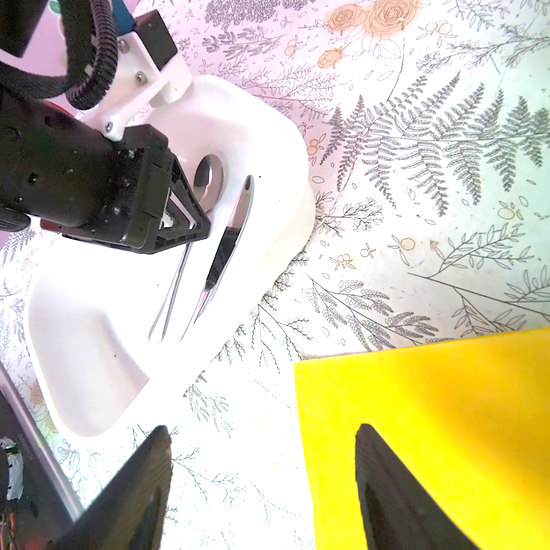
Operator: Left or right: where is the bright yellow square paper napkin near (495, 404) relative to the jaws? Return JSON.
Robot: {"result": "right"}
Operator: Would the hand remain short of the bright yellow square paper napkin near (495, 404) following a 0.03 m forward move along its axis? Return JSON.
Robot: {"result": true}
